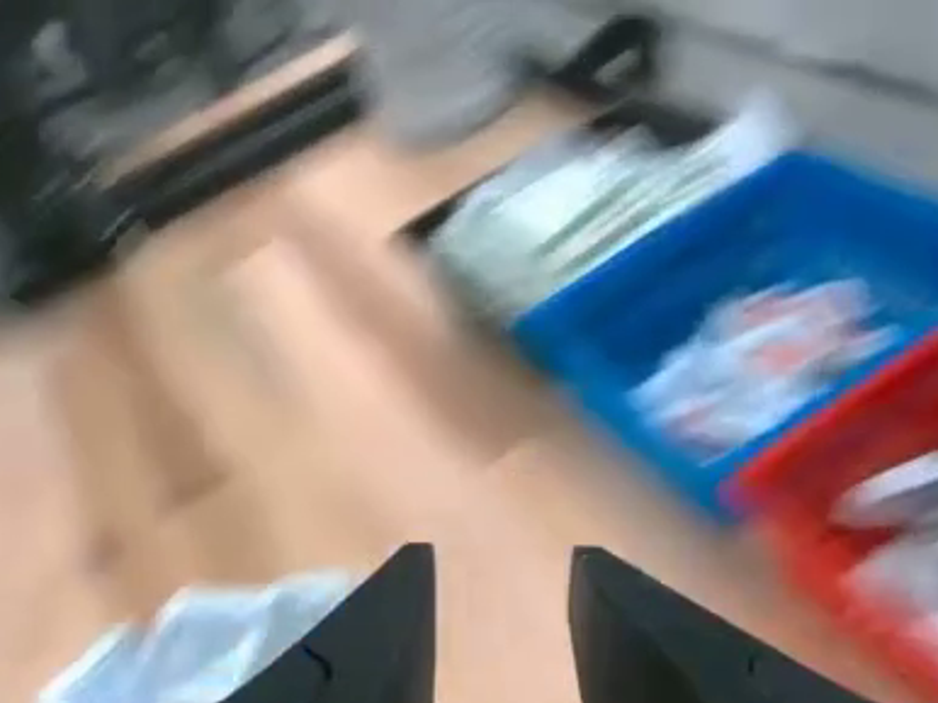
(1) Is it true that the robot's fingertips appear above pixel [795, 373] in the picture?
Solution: No.
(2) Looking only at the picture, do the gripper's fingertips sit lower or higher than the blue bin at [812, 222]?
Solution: Lower.
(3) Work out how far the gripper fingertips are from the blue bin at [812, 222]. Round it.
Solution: 31 centimeters.
